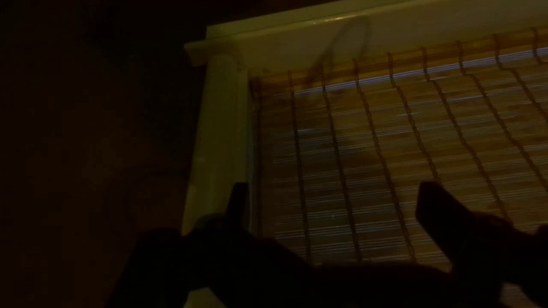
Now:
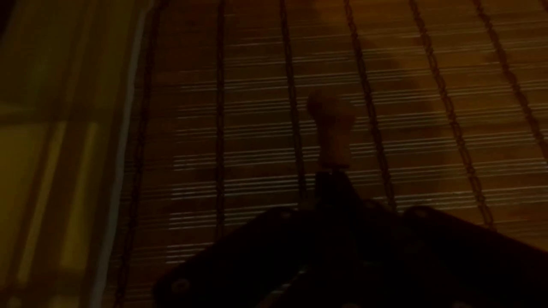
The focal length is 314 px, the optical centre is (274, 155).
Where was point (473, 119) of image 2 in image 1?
hidden
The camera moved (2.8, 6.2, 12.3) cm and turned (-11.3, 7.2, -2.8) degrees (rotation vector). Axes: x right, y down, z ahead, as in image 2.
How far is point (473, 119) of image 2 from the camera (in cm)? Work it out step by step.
In image 1: hidden, so can't triangulate
Depth by eye ≈ 21.8 cm
